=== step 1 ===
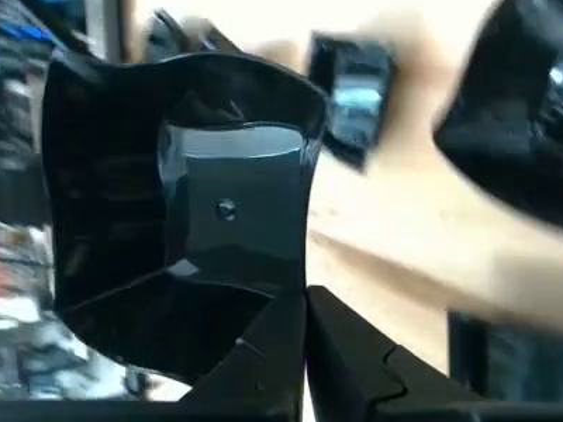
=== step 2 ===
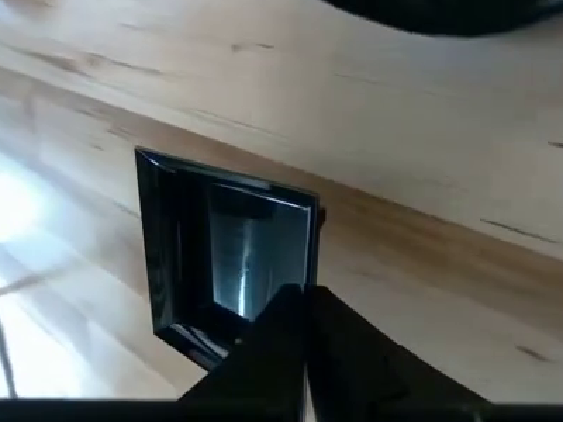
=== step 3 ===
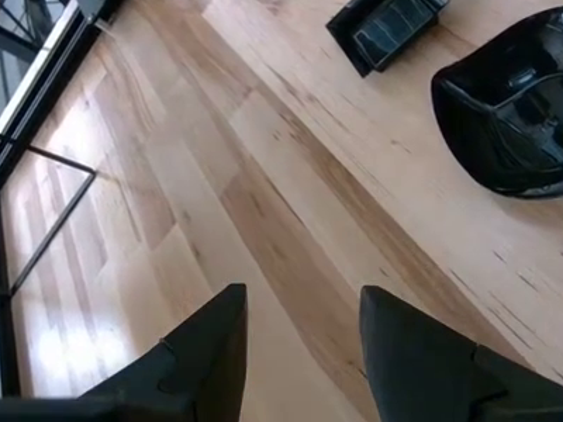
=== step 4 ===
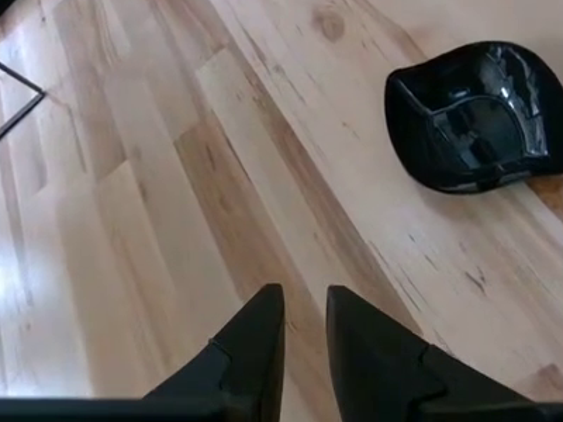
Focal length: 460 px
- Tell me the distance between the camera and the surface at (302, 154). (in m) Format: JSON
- {"result_m": 0.318}
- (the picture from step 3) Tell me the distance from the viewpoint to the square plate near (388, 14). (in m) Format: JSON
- {"result_m": 0.301}
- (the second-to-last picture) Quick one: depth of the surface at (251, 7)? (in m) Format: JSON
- {"result_m": 0.414}
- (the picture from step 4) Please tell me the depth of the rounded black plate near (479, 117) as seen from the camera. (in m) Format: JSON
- {"result_m": 0.250}
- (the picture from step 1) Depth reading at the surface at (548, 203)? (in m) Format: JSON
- {"result_m": 0.155}
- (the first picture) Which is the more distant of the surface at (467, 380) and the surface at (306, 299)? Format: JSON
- {"result": "surface at (467, 380)"}
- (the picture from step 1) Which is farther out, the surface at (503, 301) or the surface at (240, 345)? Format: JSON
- {"result": "surface at (503, 301)"}
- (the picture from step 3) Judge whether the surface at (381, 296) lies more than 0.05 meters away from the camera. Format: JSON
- {"result": true}
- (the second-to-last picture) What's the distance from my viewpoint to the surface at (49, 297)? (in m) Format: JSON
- {"result_m": 0.491}
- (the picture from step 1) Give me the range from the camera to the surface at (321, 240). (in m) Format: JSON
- {"result_m": 0.301}
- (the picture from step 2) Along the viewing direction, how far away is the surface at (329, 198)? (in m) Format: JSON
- {"result_m": 0.134}
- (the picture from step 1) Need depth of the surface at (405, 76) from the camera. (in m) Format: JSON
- {"result_m": 0.228}
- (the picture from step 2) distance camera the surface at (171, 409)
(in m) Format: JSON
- {"result_m": 0.034}
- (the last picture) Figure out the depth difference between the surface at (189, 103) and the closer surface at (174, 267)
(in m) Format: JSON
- {"result_m": 0.055}
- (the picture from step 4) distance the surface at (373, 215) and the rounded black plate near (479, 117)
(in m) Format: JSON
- {"result_m": 0.079}
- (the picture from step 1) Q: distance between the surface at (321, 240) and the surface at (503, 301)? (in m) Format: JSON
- {"result_m": 0.127}
